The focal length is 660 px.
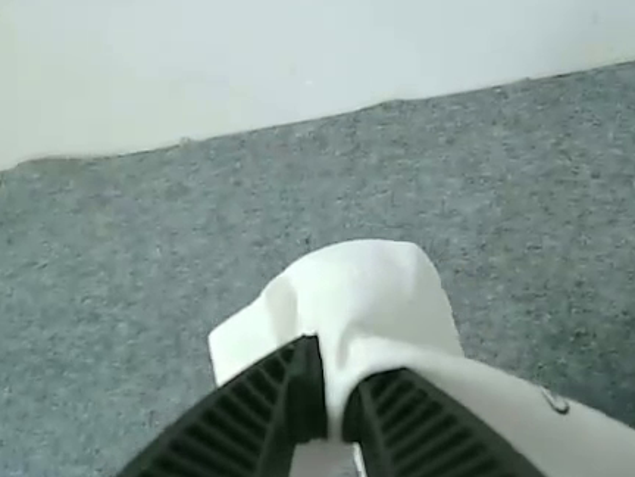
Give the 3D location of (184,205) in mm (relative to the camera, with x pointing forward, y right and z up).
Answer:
(538, -105, 26)

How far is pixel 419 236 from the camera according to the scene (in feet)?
1.46

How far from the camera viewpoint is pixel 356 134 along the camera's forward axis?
0.53 meters

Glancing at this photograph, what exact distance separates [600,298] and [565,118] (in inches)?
5.97

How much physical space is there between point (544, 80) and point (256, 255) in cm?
25.4

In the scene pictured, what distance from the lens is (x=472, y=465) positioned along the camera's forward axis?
3.57 inches

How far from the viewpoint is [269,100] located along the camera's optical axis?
0.54 metres

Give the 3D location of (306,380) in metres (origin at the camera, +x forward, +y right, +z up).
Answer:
(0.120, -0.002, -0.026)

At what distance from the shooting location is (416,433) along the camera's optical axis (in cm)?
10.1

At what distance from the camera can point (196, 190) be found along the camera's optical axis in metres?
0.55

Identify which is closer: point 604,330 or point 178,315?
point 604,330

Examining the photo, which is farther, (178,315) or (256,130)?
(256,130)

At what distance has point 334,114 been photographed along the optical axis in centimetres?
54.7

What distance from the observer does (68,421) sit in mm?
445

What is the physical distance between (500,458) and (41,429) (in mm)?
422

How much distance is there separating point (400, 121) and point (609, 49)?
161 millimetres

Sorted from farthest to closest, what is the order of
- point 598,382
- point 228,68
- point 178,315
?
point 228,68 → point 178,315 → point 598,382

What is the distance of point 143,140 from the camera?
1.942 ft

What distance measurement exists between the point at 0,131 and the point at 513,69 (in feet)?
1.42

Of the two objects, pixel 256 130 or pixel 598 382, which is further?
pixel 256 130

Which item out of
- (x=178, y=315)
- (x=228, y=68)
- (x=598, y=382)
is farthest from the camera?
(x=228, y=68)

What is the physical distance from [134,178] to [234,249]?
141 mm

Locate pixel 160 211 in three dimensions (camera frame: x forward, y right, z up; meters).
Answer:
(0.543, -0.125, 0.022)
